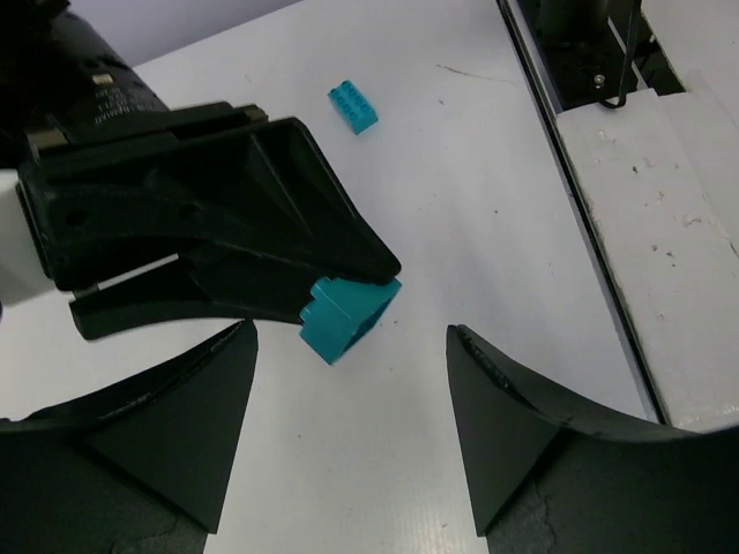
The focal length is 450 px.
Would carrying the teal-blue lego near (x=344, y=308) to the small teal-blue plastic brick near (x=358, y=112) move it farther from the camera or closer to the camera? farther
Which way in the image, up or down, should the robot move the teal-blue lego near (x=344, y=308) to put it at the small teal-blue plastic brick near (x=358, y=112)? up
